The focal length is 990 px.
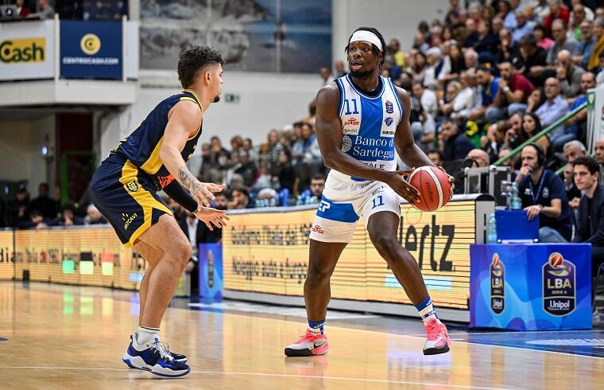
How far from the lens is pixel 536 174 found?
11.2 meters

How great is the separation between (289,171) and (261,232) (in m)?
4.92

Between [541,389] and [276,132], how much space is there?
52.6ft

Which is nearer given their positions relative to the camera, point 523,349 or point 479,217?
point 523,349

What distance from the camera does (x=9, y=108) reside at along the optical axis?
27.1 metres

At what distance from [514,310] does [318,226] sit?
114 inches

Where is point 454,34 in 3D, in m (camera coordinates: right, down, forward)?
(3.27, -3.42, 21.12)

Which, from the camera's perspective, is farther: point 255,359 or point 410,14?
point 410,14

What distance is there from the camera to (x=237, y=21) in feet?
87.4

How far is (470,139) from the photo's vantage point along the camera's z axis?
1625 centimetres

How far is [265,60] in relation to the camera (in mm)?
27000

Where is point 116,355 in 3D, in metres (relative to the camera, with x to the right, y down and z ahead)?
(-1.38, 1.19, 7.36)

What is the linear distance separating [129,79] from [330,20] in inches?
227

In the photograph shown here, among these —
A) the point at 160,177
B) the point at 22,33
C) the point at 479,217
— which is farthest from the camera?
the point at 22,33

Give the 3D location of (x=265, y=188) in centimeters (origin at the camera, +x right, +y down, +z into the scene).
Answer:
(-71, -13, 1902)

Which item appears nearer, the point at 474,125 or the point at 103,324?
the point at 103,324

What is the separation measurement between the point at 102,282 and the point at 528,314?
11.5 meters

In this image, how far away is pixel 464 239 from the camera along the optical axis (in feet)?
32.3

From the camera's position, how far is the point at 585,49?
16.2m

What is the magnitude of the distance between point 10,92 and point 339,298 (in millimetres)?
16106

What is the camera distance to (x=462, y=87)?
59.2ft

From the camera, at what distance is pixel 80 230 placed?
19734 mm

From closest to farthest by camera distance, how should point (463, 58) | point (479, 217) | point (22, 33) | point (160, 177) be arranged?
point (160, 177)
point (479, 217)
point (463, 58)
point (22, 33)
